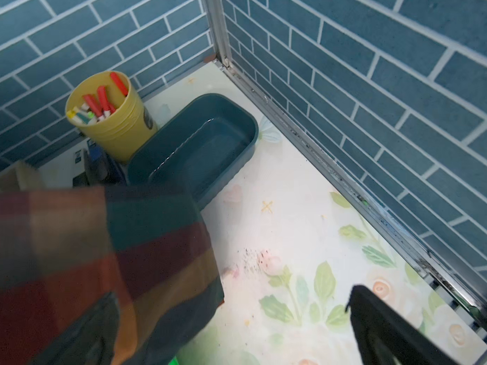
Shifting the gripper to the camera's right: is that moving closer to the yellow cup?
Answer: no
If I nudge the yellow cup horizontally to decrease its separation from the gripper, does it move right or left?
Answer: right
